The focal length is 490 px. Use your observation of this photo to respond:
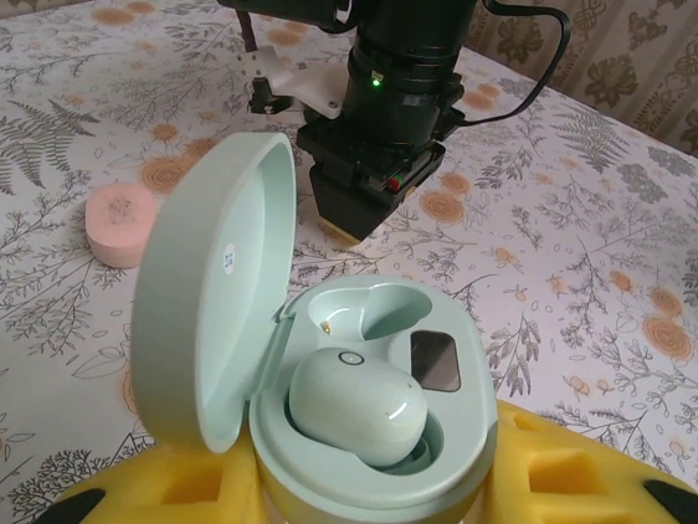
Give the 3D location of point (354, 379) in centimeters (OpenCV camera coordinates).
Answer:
(0.1, 1.7, 7.1)

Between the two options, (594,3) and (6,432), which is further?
(594,3)

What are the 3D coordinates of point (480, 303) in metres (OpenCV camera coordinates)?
(0.095, 0.030, 0.347)

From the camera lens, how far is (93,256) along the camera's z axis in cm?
30.6

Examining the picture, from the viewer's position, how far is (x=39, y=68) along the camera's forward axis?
1.394 ft

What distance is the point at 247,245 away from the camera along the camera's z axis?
92mm

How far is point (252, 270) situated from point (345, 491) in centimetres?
4.7

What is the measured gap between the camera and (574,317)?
0.359 meters

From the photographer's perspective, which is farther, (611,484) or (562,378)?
(562,378)

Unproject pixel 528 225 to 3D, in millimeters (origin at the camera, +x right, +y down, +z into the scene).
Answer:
(158, -32, 422)

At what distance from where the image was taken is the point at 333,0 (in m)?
0.222

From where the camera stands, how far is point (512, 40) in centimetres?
68.6

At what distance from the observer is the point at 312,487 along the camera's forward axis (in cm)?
6.4

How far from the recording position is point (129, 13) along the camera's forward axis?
52.8cm

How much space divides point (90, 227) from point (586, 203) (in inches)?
16.84

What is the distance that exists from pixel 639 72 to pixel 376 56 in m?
0.546

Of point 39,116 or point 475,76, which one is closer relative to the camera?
point 39,116

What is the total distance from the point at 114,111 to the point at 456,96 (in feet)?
0.966

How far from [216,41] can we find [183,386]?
550 mm

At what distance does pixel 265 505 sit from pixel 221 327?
0.090ft

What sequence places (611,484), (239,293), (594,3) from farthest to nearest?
(594,3), (239,293), (611,484)

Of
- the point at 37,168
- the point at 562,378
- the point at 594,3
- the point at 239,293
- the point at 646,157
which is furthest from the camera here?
the point at 594,3

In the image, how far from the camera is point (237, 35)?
54.4 centimetres
